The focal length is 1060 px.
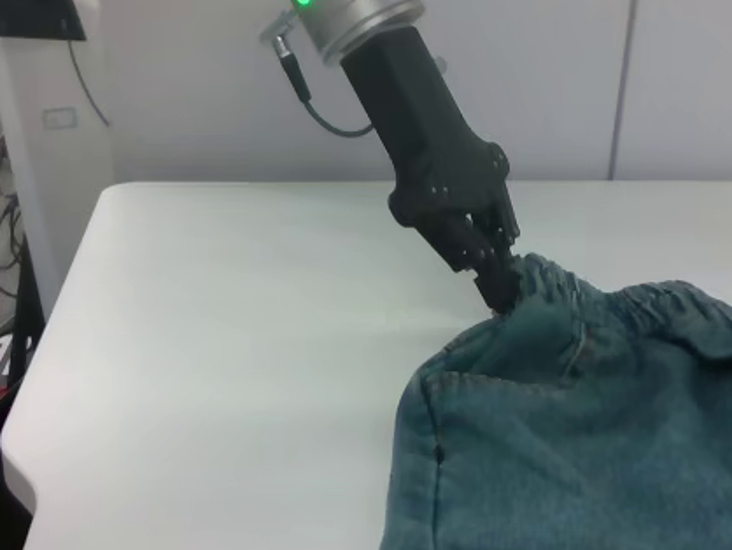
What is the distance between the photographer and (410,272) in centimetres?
65.5

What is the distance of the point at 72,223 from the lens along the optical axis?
1.85 meters

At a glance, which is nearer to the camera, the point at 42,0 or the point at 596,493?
the point at 596,493

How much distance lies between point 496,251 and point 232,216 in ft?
0.93

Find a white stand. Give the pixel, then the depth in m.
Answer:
(46, 102), 1.767 m

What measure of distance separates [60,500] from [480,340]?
0.682ft

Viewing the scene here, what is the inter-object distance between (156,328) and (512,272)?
19.2cm

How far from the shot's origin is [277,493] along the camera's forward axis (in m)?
0.42

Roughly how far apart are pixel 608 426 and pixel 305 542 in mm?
155

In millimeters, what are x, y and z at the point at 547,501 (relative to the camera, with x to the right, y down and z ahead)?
(70, 87, 404)

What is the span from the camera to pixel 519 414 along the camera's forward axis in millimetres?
461

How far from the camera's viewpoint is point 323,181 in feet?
2.82

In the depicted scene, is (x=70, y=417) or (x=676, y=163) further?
(x=676, y=163)

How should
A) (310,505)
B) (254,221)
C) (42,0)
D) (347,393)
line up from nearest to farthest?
(310,505) → (347,393) → (254,221) → (42,0)

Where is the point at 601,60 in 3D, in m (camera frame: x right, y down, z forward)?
(0.179, -0.163, 0.821)

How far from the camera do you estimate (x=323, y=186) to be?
0.83 meters

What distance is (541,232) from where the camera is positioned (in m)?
0.72

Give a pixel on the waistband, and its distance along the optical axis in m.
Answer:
[626,309], 0.542 m

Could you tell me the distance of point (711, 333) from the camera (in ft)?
1.69
